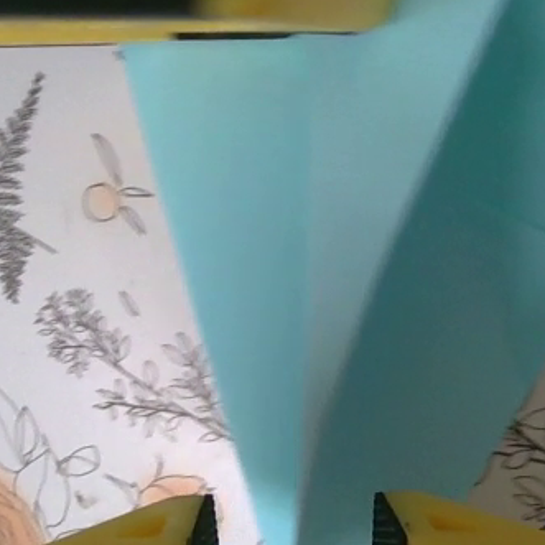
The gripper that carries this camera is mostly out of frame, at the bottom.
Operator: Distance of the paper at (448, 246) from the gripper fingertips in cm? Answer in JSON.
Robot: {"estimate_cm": 5.0}
